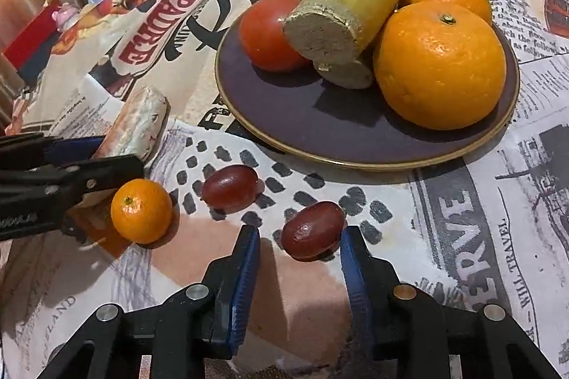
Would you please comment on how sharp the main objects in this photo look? The main objects are reasonably clear, though the image is a little soft.
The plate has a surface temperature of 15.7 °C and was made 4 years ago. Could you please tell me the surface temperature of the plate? The plate's surface temperature is 15.7 °C.
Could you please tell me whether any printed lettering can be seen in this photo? Yes, there is.
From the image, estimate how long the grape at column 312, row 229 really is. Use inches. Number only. 1
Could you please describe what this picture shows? Black gripper jaws reach toward two dark red, grape-like fruits on a patterned covering, with a small orange fruit to the left and a dark plate of produce behind them.
